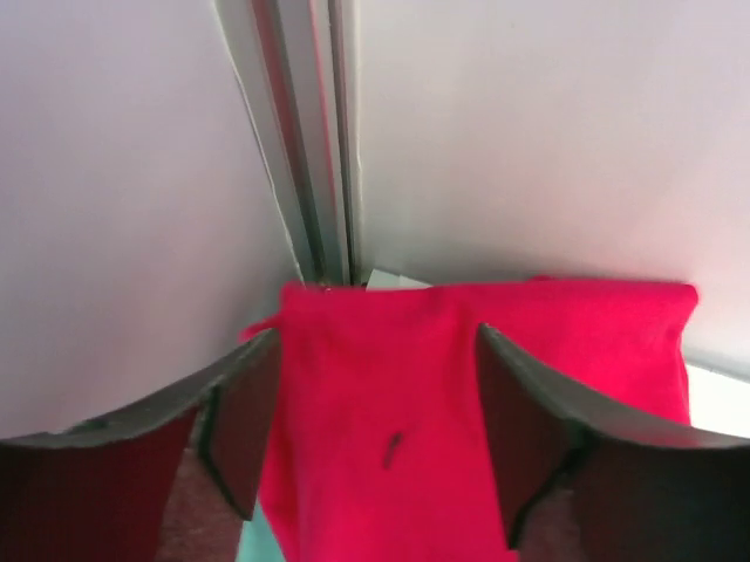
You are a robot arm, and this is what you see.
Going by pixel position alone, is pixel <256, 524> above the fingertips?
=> no
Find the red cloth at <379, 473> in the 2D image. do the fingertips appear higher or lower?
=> higher
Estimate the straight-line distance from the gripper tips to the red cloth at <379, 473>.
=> approximately 0.118m
